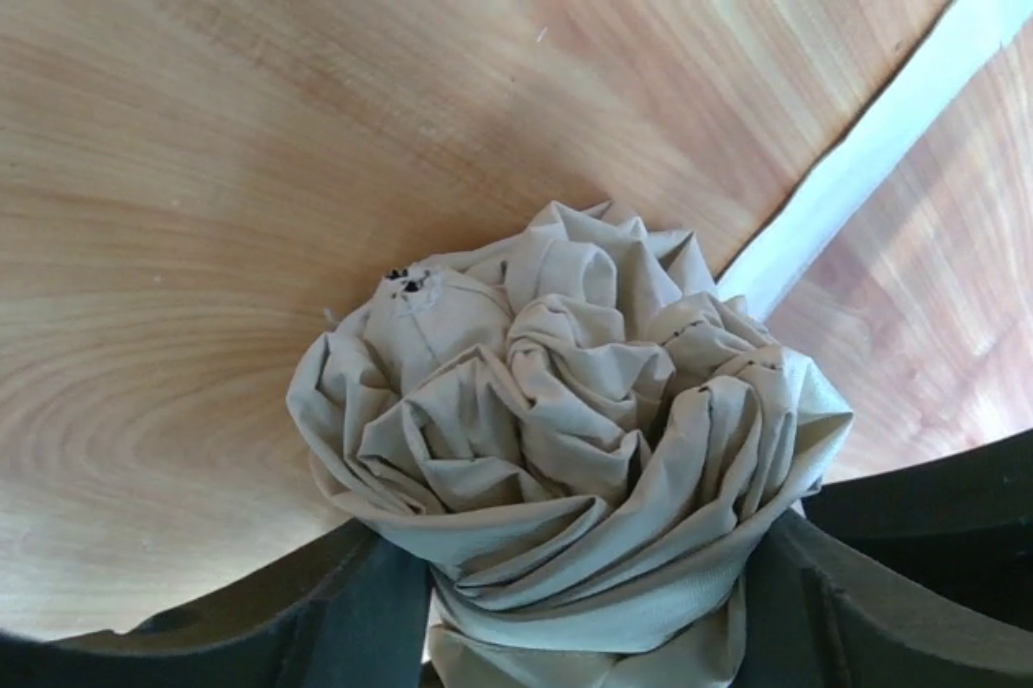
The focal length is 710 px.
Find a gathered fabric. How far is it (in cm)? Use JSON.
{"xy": [567, 426], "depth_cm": 9.8}
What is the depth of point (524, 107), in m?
0.118
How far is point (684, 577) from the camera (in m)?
0.109
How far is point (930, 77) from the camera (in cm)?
18.4
